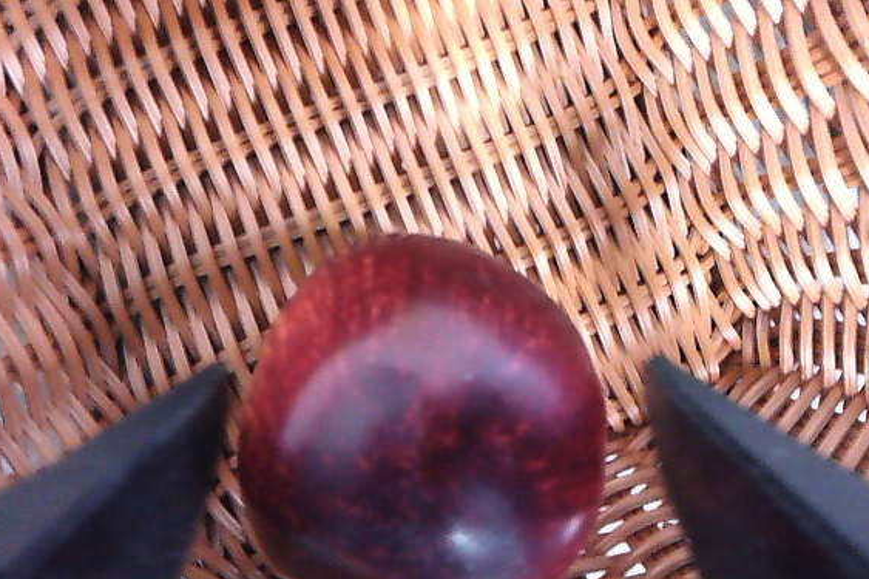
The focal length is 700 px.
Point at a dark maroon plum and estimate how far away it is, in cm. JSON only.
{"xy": [425, 422], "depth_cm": 9.6}
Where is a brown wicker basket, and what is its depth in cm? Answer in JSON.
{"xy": [621, 64], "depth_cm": 16.4}
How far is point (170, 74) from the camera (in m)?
0.154
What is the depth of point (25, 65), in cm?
15.0
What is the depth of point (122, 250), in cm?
15.3
